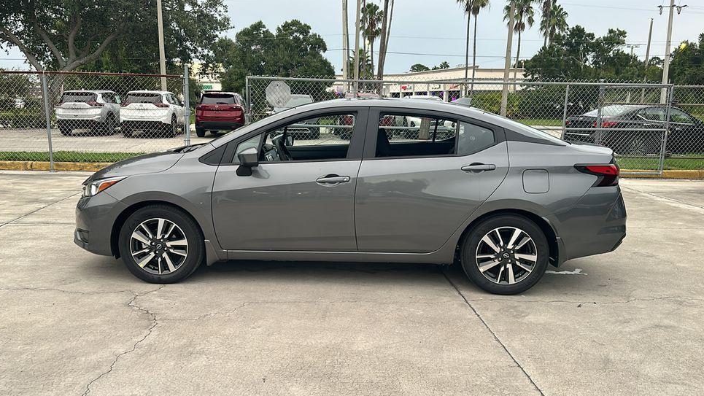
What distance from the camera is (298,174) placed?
4.50 meters

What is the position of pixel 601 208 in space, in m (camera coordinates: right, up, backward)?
(1.99, -0.08, -4.41)

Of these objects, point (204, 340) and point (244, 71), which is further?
point (244, 71)

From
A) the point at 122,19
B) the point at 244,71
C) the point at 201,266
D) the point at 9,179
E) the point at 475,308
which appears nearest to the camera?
the point at 475,308

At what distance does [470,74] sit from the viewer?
68495 millimetres

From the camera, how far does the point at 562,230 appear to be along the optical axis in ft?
14.4

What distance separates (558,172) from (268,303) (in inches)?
99.5

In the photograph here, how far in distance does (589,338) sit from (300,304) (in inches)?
81.9

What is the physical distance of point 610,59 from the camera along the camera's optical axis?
6760 centimetres

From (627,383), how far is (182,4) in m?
30.2

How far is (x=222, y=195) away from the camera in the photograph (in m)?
4.50

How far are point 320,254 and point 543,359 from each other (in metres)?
1.95

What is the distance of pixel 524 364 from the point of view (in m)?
3.36

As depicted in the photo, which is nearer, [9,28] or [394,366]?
[394,366]

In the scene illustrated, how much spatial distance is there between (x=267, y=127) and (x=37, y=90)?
11.1m

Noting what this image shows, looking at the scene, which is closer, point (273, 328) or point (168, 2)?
point (273, 328)

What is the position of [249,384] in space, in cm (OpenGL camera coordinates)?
(-57, -103, -304)

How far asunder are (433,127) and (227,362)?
2.65m

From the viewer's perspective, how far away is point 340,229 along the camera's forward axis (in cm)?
451

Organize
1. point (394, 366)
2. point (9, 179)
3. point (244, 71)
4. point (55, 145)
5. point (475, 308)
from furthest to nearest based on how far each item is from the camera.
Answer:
1. point (244, 71)
2. point (55, 145)
3. point (9, 179)
4. point (475, 308)
5. point (394, 366)

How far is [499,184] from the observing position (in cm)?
438

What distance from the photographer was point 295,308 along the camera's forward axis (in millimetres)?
4184

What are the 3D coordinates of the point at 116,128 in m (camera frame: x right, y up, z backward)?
(-6.98, 2.05, -16.18)
